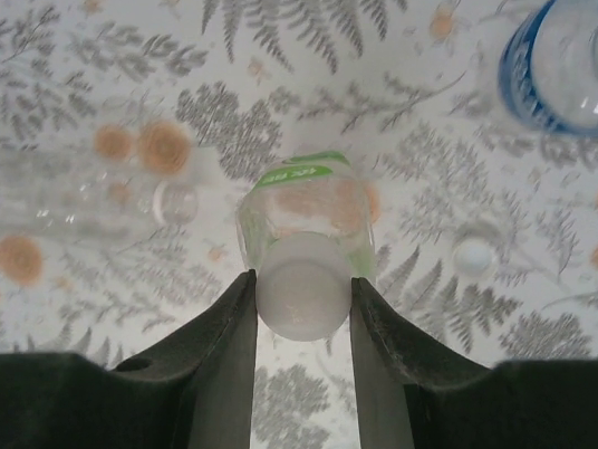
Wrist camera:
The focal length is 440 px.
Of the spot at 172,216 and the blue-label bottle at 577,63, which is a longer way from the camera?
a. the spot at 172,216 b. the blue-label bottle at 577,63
a. the spot at 172,216
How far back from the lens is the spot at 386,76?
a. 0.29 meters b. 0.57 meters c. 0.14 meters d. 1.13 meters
a. 0.29 meters
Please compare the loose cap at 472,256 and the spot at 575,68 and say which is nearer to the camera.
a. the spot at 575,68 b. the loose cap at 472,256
a. the spot at 575,68
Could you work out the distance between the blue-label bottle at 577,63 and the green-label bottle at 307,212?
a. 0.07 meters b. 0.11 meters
b. 0.11 meters
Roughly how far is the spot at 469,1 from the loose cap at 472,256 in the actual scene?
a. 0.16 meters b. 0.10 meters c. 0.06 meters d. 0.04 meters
a. 0.16 meters
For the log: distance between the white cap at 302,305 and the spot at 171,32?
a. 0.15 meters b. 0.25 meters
b. 0.25 meters
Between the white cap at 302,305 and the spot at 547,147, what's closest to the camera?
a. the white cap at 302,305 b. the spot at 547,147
a. the white cap at 302,305
